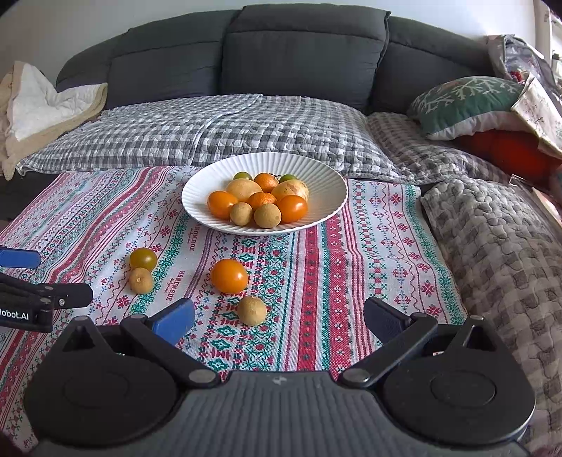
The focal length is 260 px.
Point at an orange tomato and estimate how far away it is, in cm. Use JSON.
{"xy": [230, 276], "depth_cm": 23.7}
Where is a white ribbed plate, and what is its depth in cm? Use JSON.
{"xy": [327, 182], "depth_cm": 35.4}
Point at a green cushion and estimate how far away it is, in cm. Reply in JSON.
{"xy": [464, 102], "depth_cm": 36.5}
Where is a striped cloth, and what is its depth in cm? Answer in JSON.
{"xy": [352, 253], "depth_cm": 27.2}
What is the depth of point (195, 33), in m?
0.795
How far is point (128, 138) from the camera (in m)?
0.478
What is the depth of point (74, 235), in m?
0.306
